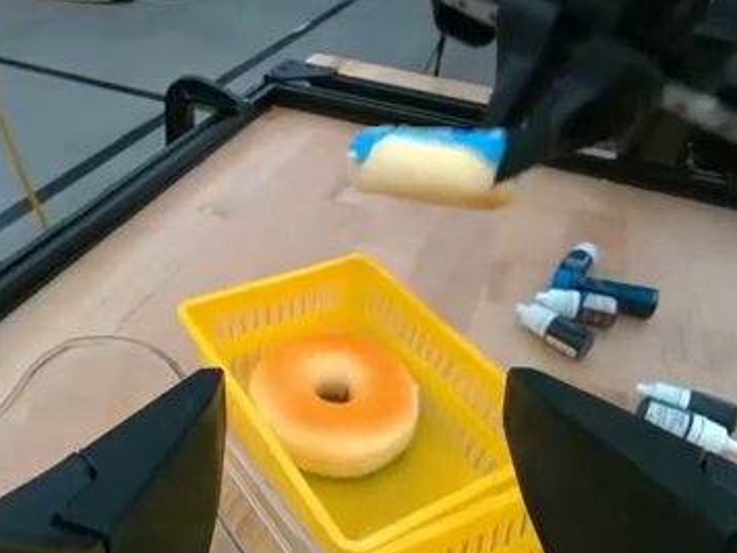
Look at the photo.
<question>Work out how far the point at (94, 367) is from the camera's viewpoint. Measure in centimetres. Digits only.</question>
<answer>35.4</answer>
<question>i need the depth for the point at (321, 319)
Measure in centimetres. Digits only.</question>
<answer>36.0</answer>
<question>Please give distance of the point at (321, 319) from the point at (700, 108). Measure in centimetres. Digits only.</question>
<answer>20.0</answer>
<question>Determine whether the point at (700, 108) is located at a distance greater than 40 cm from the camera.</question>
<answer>No</answer>
